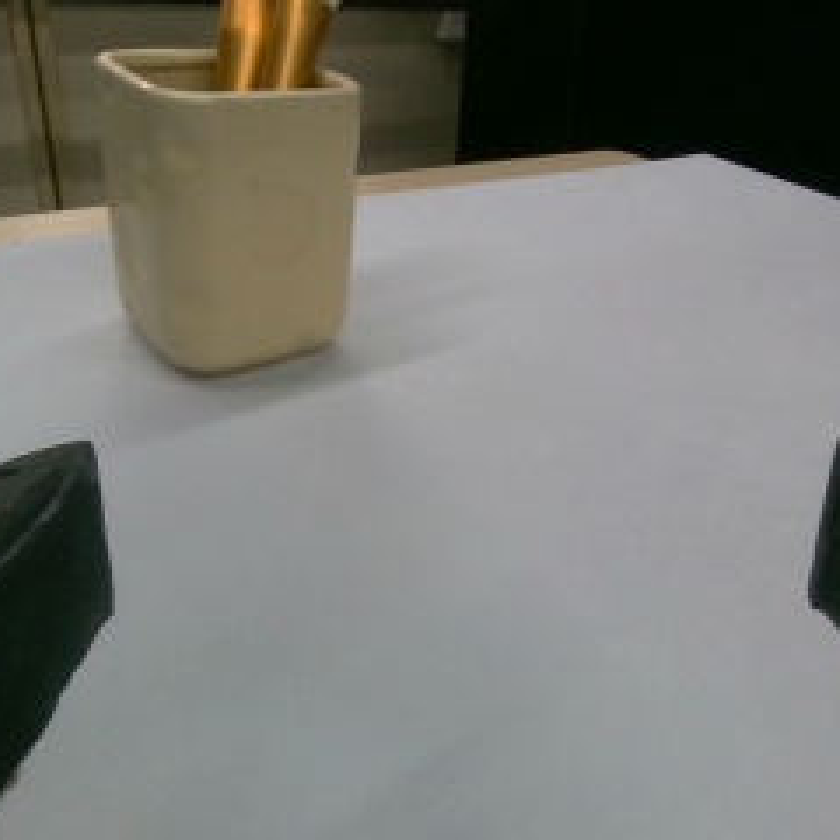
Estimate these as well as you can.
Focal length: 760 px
- camera range to the cup: 0.26m
- the cup width (real): 0.09m
